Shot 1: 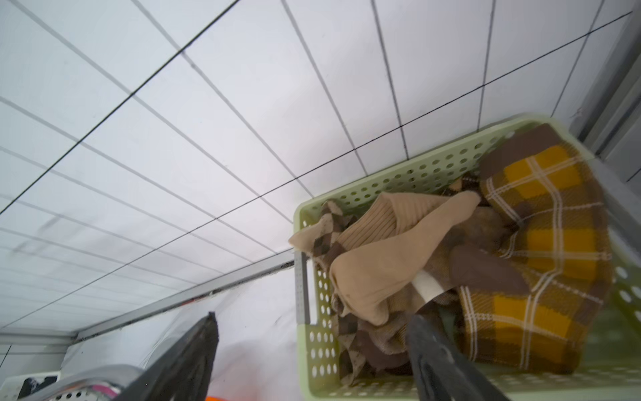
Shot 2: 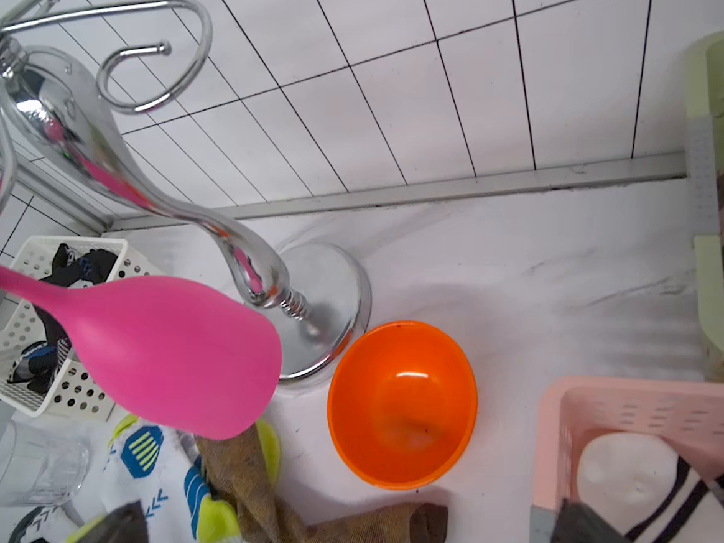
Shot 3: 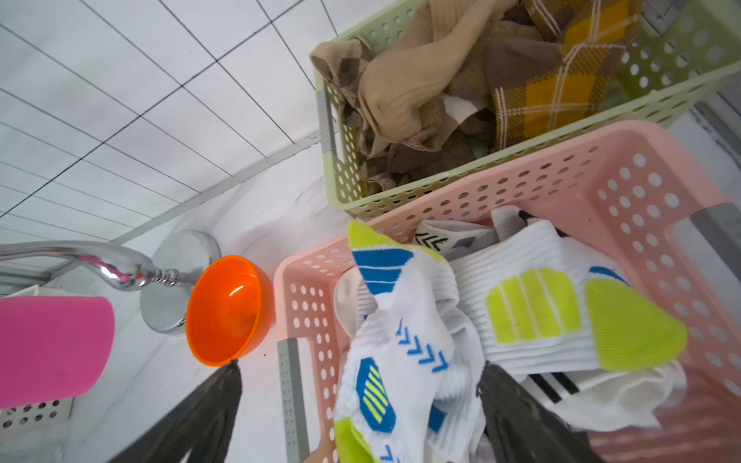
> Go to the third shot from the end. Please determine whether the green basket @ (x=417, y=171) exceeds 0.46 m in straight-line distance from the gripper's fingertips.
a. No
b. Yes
a
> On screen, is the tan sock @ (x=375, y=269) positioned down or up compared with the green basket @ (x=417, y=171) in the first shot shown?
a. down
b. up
a
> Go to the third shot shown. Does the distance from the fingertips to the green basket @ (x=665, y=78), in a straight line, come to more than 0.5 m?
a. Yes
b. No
b
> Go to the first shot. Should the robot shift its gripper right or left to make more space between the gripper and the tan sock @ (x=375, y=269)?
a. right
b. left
b
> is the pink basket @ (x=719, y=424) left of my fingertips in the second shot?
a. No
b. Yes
a
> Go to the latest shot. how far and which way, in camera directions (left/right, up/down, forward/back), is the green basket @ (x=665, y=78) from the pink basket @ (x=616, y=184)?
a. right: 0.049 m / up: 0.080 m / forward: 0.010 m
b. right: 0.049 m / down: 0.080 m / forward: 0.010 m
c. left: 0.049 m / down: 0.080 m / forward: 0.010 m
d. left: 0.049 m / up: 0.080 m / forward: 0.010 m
a
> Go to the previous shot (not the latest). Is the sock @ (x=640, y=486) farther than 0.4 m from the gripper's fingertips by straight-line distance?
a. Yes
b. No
b
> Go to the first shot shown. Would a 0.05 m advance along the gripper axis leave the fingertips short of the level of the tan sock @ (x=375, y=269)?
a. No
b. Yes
b
